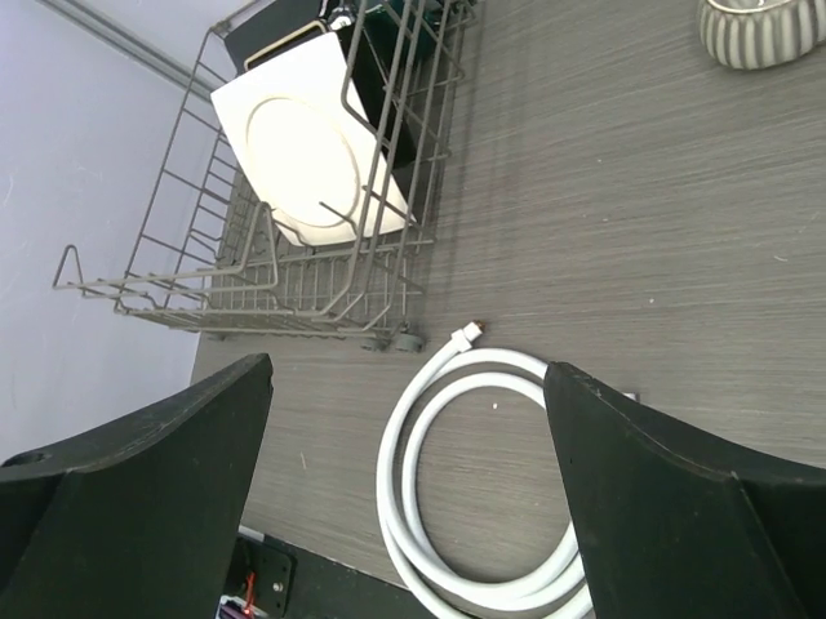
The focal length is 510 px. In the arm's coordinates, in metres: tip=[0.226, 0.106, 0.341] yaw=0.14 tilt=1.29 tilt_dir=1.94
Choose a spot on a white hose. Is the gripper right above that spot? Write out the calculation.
White hose: at (411, 551)
Where the gripper would land: (669, 442)
Offset right in the picture ≈ -0.236 m
Offset up in the picture ≈ -0.094 m
Picture right, in the arm's axes = (cos(yaw), sin(yaw)) = (cos(0.14), sin(0.14)) = (0.990, 0.140)
Picture up, in the arm's axes = (-sin(yaw), cos(yaw)) = (-0.140, 0.990)
Move = offset right × picture right + offset up × picture up = -0.236 × (0.990, 0.140) + (-0.094) × (-0.140, 0.990) = (-0.220, -0.126) m
Goal = tip + move = (0.226, 0.106) + (-0.220, -0.126) = (0.006, -0.020) m
Length of the move = √((-0.220)² + (-0.126)²) = 0.254 m
Lined up (within 0.02 m)? 0.254 ≥ 0.02, so no
